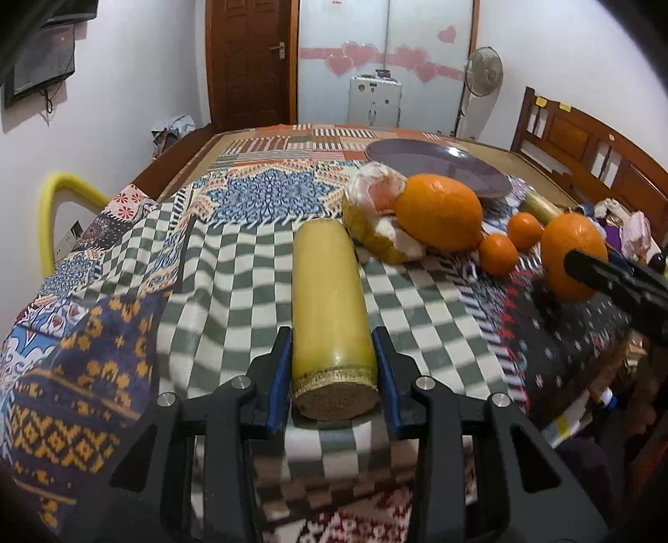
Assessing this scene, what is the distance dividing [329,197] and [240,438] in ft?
0.757

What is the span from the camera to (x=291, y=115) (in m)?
1.810

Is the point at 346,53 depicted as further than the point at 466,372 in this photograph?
Yes

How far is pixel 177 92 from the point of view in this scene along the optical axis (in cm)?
151.2

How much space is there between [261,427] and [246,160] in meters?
0.911

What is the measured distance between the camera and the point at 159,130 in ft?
4.459

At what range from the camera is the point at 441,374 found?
0.117 meters

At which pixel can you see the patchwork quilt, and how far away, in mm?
(234, 292), 157 mm

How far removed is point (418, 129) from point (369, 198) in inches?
89.74

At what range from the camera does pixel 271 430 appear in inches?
2.54

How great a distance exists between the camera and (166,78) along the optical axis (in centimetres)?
127.2

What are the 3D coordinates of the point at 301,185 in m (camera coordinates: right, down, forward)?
(-0.037, -0.093, 0.274)

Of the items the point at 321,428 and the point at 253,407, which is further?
the point at 321,428

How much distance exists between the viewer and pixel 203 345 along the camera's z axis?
4.51 inches

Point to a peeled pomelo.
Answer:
(375, 209)

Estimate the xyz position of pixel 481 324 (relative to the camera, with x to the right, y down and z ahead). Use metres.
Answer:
(0.092, 0.035, 0.140)

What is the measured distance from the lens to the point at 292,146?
916 millimetres

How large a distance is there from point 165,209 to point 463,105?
7.261ft

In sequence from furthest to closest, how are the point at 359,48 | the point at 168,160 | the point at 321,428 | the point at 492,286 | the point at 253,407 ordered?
the point at 359,48, the point at 168,160, the point at 492,286, the point at 321,428, the point at 253,407
